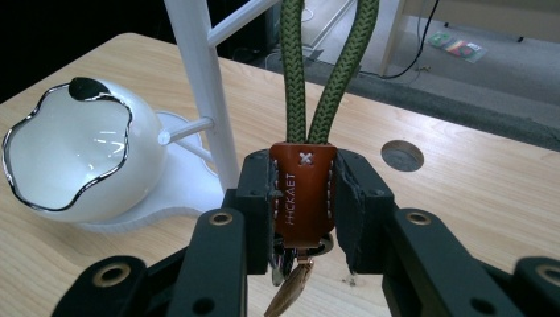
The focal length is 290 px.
[request] Between the post near 201,86 and the spot at 54,169, what's the distance, in centimetres? Roughly is fine.
[reply] 22 centimeters
[request] how far the spot at 181,198 from the spot at 465,263
(in centimetres) Roughly is fine.
[reply] 28 centimeters
[request] Which of these two is further from the camera: the spot at 169,107, the spot at 243,40?
[reply] The spot at 243,40
[request] Of the spot at 181,198 and the post near 201,86, which has the smaller depth?
[reply] The post near 201,86
[request] Give me the range from the camera to the spot at 353,168. (in centimetres) Roughly is fine.
[reply] 9 centimeters
[request] How far does the camera sit from the spot at 472,175, in centimetres? Roughly is fine.
[reply] 32 centimeters
[request] What's the as-the-crow-flies distance from the spot at 169,107 to the spot at 472,175, in centimetres? Roughly is fine.
[reply] 39 centimeters
[request] is the spot at 54,169 nearer to camera compared to the spot at 465,263
True or false?
[reply] False
